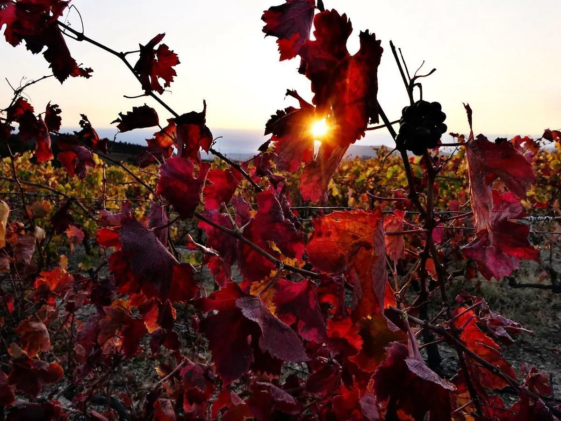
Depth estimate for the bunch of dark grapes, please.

~61.5 cm

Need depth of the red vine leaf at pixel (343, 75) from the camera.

~59.2 cm

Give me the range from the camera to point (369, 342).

~65.4 cm

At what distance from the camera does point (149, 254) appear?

~64.3 cm

